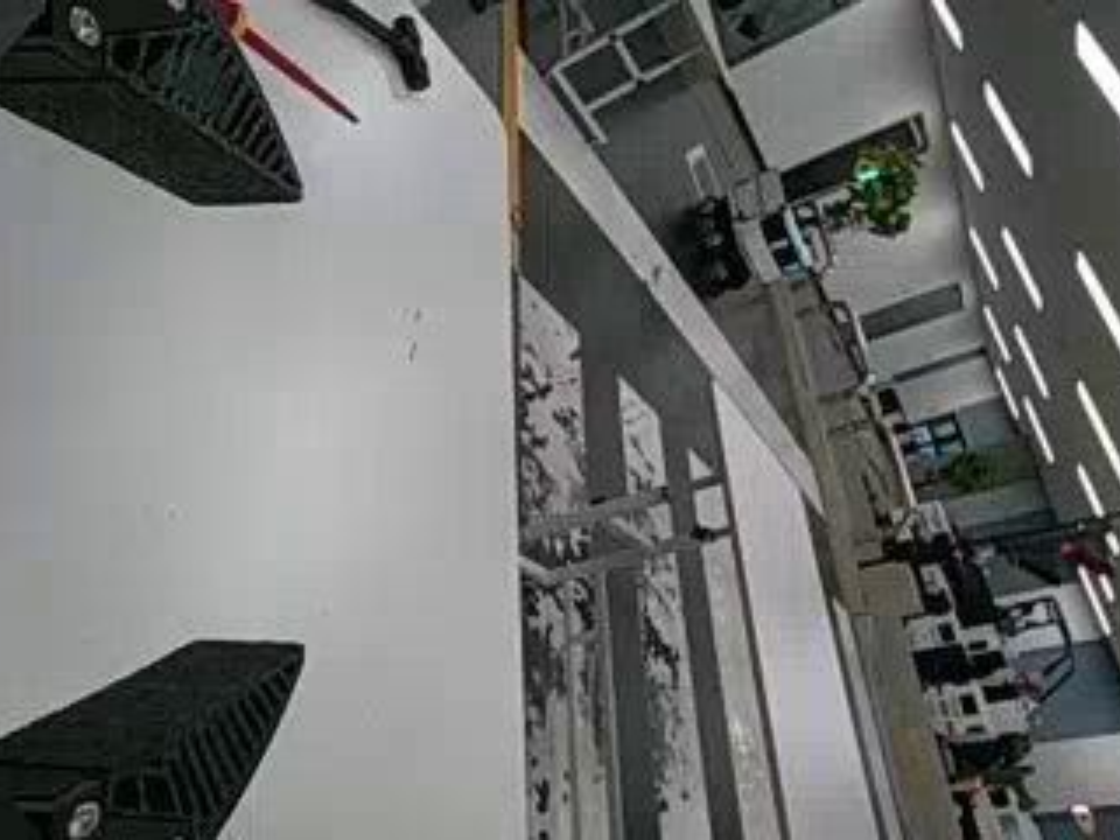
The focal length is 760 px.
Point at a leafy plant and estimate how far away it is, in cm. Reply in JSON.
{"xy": [873, 211], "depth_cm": 798.9}
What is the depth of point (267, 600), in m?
0.404
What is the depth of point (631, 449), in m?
3.023
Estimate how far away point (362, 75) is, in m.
0.662
